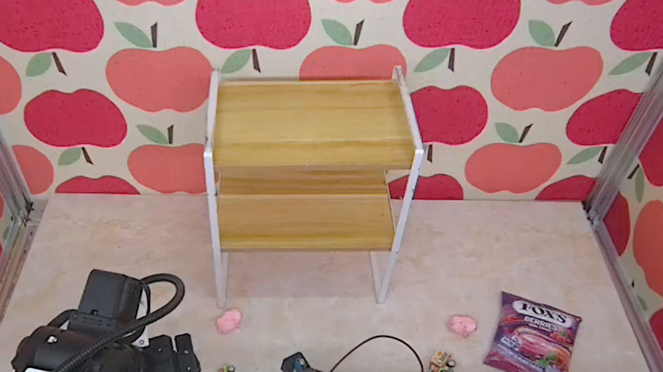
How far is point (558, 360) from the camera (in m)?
0.971
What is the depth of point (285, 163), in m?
0.825
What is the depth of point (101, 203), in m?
1.241
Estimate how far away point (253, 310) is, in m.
1.077
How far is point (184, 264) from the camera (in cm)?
115.6
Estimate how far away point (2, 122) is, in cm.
112.2
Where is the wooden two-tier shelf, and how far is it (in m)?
(295, 166), 0.819 m
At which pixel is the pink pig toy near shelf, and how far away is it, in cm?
(229, 323), 102.9 cm
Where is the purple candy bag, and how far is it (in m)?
(531, 340), 0.998 m
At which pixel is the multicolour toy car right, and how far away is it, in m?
(441, 365), 0.970 m
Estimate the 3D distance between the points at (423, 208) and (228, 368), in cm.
53.5
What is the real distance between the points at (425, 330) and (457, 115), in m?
0.408
